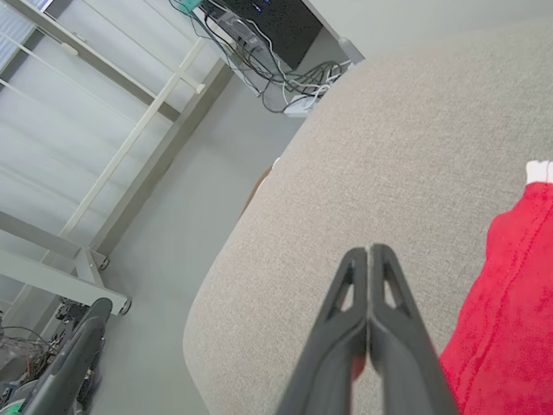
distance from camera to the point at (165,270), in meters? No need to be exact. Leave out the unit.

1.8

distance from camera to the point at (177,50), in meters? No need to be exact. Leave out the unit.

2.3

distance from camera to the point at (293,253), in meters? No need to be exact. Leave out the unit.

0.4

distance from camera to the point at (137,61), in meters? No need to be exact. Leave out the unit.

2.3

